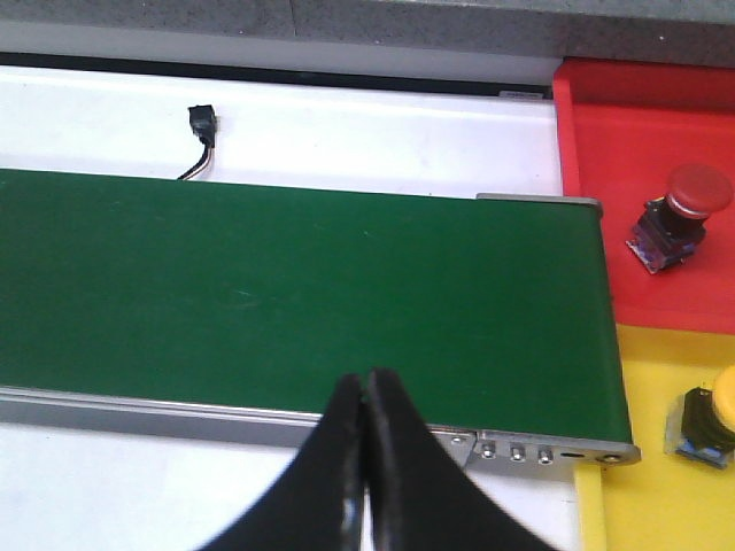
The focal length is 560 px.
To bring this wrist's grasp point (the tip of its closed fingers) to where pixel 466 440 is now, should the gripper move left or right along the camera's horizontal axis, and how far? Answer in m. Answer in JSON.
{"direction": "right", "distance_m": 0.049}

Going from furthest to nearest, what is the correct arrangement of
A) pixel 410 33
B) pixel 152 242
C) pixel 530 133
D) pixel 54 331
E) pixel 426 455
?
pixel 530 133, pixel 410 33, pixel 152 242, pixel 54 331, pixel 426 455

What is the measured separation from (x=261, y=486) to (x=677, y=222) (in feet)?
1.01

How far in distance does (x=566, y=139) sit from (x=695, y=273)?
0.13 meters

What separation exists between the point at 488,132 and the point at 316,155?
0.489 ft

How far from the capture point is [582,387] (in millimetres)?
295

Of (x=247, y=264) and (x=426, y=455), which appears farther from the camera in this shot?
(x=247, y=264)

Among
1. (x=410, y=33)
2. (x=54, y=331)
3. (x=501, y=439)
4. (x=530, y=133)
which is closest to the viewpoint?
(x=501, y=439)

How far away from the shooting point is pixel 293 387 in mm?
299

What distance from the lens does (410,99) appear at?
51.0cm

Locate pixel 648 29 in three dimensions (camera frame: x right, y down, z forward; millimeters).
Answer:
(212, -173, 425)

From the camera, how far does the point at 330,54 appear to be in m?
0.50

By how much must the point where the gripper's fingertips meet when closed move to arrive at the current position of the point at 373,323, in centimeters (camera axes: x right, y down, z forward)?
(0.3, 0.2, 20.1)

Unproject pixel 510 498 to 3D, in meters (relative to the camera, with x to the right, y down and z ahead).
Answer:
(0.085, 0.137, 0.331)

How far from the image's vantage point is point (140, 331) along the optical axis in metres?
0.32

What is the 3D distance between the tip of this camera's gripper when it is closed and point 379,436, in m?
0.03

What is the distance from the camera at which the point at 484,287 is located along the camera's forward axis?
32.8 cm

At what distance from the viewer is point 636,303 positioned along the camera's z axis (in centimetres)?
39.4

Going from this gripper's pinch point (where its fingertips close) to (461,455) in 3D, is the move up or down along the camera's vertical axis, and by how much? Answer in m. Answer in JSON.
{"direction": "down", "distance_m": 0.073}

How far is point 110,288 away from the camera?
33.3 cm

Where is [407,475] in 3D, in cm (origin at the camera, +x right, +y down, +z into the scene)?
(0.6, 2.8, 7.6)

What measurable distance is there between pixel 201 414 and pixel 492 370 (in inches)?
6.12

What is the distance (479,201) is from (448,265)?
0.05 m

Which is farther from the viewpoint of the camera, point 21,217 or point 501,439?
point 21,217

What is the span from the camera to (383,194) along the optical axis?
36.4 cm

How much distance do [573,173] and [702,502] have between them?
0.744 feet

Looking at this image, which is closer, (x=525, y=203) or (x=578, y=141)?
(x=525, y=203)
